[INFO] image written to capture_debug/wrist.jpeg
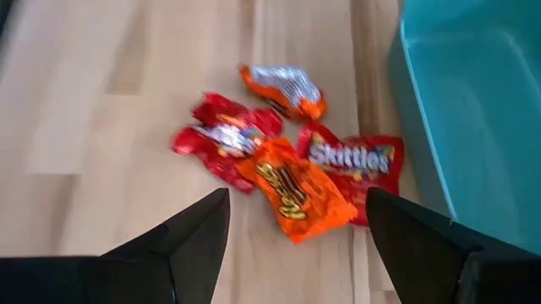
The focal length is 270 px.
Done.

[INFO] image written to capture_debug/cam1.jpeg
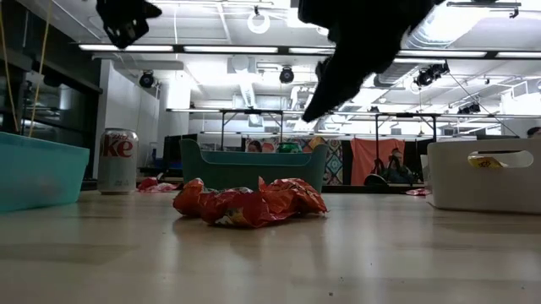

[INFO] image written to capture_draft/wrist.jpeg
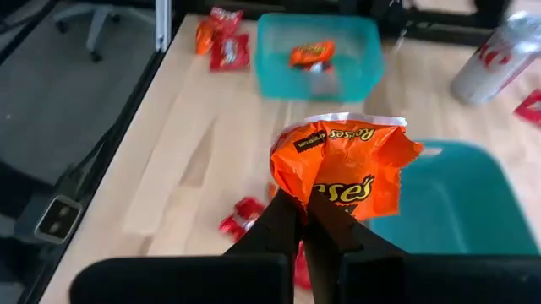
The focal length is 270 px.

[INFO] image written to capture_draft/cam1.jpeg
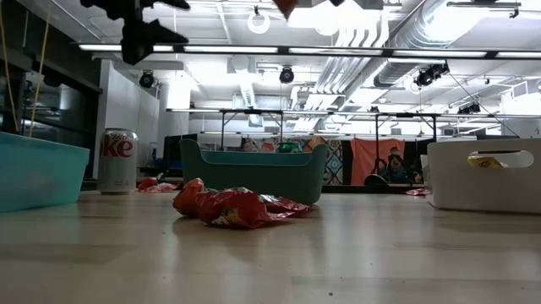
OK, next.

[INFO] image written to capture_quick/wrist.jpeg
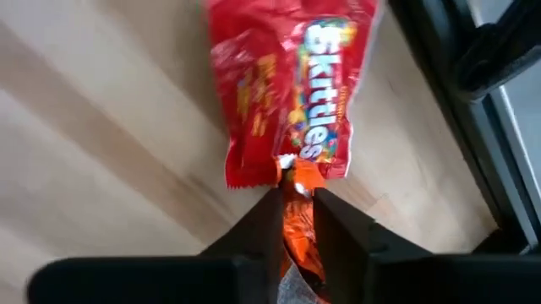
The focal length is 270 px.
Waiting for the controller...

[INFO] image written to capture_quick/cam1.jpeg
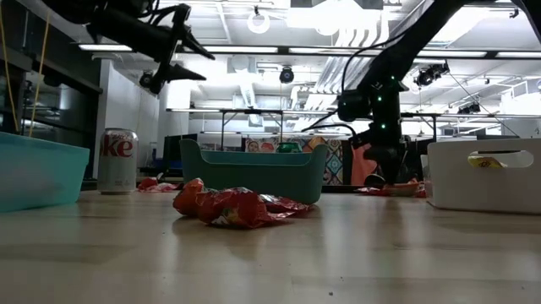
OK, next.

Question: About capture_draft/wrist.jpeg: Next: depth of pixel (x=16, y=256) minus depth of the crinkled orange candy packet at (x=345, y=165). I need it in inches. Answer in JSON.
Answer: {"answer_in": 8.0}

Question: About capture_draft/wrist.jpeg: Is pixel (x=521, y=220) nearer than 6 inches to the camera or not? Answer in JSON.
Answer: {"answer": false}

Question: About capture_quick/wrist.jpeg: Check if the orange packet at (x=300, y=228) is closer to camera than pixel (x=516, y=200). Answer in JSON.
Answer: {"answer": true}

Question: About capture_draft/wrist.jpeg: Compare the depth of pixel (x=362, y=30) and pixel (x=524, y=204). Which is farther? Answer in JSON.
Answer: {"answer": "pixel (x=362, y=30)"}

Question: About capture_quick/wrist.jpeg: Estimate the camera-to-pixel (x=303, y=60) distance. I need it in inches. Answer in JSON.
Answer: {"answer_in": 3.8}

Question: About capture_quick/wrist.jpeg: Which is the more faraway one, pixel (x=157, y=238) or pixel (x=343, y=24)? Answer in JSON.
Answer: {"answer": "pixel (x=157, y=238)"}

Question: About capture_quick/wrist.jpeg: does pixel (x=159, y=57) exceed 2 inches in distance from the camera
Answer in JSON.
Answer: {"answer": true}

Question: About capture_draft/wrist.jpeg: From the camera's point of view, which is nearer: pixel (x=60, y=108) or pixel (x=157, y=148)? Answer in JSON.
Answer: {"answer": "pixel (x=157, y=148)"}

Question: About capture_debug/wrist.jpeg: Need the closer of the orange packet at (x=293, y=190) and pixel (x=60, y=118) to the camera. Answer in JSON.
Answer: {"answer": "orange packet at (x=293, y=190)"}

